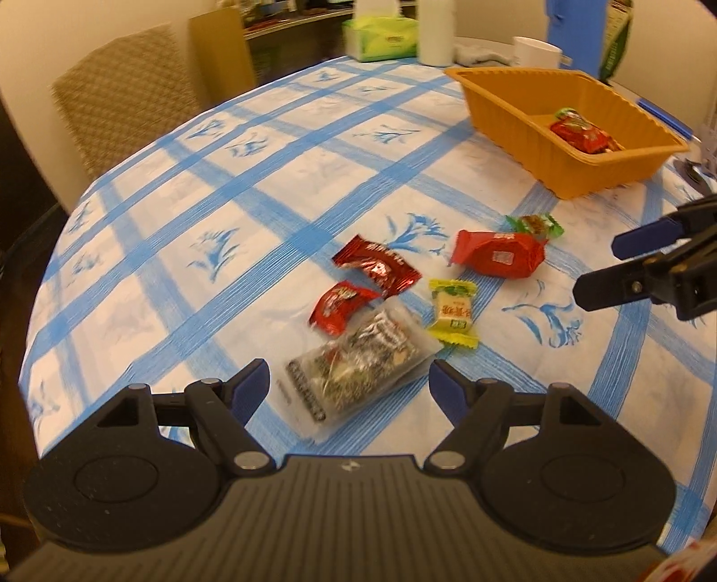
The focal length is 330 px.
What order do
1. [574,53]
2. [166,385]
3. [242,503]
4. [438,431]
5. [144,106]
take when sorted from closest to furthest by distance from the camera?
[242,503], [438,431], [166,385], [574,53], [144,106]

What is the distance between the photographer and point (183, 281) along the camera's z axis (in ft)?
0.798

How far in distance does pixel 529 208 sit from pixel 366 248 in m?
0.155

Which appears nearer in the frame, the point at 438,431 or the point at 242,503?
the point at 242,503

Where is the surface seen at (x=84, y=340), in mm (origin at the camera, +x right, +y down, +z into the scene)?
(-228, 49, 217)

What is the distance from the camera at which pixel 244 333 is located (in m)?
0.210

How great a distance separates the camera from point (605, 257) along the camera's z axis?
217mm

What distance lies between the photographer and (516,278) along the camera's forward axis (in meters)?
0.214

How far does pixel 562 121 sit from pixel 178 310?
45.9cm

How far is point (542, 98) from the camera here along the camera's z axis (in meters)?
0.351

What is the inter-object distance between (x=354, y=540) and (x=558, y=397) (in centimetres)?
6.9

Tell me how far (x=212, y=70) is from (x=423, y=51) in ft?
2.876

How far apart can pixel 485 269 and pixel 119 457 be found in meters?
0.217

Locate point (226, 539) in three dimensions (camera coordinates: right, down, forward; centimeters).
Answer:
(-1.9, 4.0, 3.8)

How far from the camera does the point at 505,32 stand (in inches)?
36.84

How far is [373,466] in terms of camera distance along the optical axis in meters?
0.059

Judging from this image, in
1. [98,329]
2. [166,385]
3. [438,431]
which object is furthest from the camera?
[98,329]

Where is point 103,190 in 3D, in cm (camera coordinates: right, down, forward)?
(-34.8, -13.1, 36.4)

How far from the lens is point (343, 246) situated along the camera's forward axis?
0.248m

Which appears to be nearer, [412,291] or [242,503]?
[242,503]

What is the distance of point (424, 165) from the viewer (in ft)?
0.990

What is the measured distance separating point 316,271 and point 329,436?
0.115 metres
